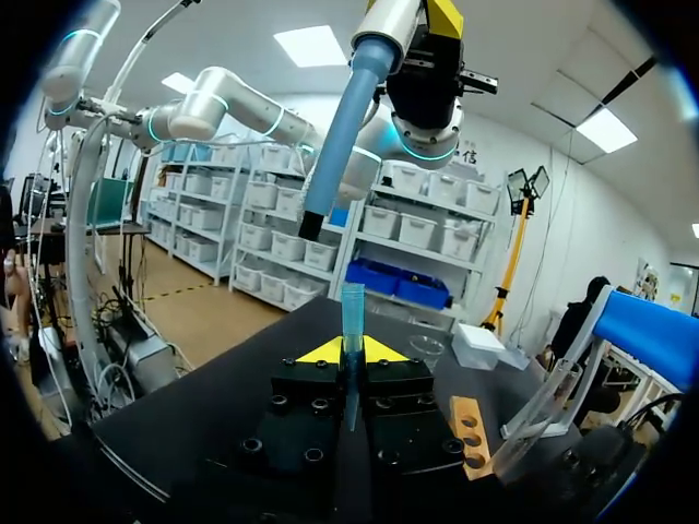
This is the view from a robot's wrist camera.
estimated depth of point (x=513, y=187) (metres) ... 1.67
point (x=428, y=319) to point (x=513, y=187) dist (metres) ... 1.52
Distance (point (x=225, y=278), point (x=543, y=321)) (metres) ... 3.90
est. distance point (x=238, y=266) to point (x=264, y=200) (metres) ... 0.75
range to point (x=264, y=200) (metres) ... 2.07
